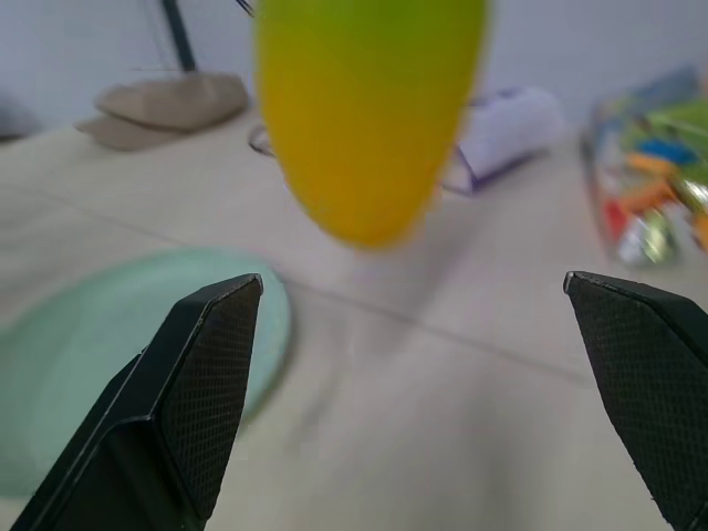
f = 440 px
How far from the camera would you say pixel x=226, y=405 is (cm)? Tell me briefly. Roughly 7.7 cm from the viewpoint.
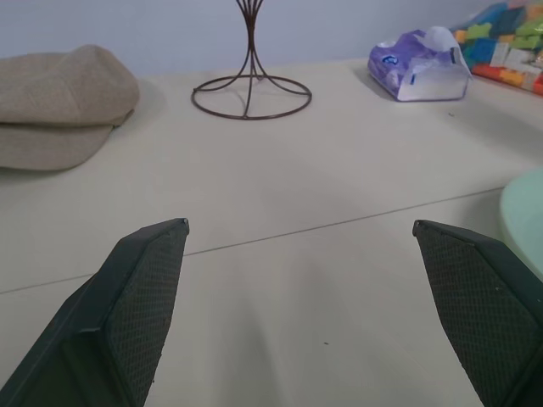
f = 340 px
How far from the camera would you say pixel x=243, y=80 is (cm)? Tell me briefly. Roughly 49.0 cm from the viewpoint.
